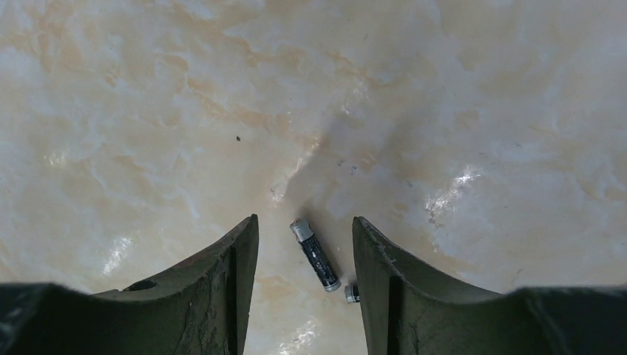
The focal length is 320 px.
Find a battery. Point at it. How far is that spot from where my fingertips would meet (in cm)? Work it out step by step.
Where the fingertips would meet: at (305, 223), depth ≈ 14.9 cm
Battery: at (305, 237), depth ≈ 16.9 cm
Ahead = object depth - fingertip depth = 16.9 - 14.9 = 2.0 cm
Right of the fingertips ≈ 0.0 cm
Down from the fingertips ≈ 1.0 cm
Total distance = √(ahead² + right² + down²) = √(2.0² + 0.0² + 1.0²) = 2.2 cm
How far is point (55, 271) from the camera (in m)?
0.23
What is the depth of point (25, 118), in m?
0.20
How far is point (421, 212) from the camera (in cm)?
15.8
